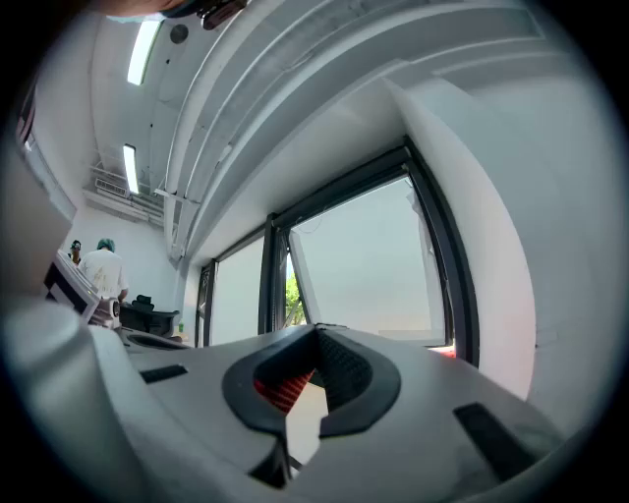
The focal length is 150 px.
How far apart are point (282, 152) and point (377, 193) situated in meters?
0.476

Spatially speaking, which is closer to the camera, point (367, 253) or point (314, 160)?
point (314, 160)

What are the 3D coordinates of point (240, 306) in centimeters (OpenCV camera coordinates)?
(-74.8, 57.8, 134.3)

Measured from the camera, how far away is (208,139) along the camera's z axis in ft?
2.001

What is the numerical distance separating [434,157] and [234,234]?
4.754ft

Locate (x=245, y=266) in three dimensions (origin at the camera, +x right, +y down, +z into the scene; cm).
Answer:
(-69.6, 18.3, 139.6)

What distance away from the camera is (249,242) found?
1.322 m

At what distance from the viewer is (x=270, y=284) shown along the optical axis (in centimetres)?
83.6

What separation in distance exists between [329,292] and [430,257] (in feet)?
1.807

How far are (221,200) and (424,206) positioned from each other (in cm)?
134.5

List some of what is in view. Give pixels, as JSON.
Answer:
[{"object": "person", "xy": [101, 264]}]

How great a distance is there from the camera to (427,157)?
366mm

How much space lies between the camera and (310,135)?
1.626 feet

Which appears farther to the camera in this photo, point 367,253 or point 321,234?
point 321,234

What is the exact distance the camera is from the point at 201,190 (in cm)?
99.3

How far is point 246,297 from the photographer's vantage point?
1.297 metres

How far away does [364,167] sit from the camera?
1.897 feet

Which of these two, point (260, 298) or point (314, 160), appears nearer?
point (314, 160)
